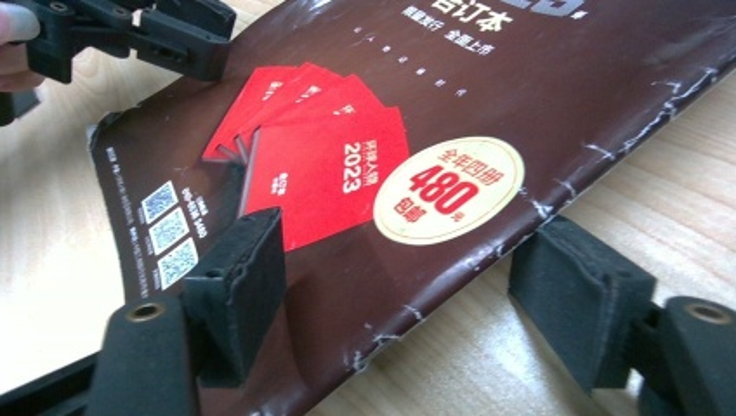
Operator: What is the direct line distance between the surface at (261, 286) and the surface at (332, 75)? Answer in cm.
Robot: 11.7cm
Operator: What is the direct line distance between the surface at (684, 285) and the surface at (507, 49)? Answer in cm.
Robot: 8.6cm
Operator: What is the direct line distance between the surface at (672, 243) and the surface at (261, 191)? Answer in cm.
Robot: 12.6cm
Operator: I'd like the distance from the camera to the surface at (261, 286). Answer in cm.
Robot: 7.8cm
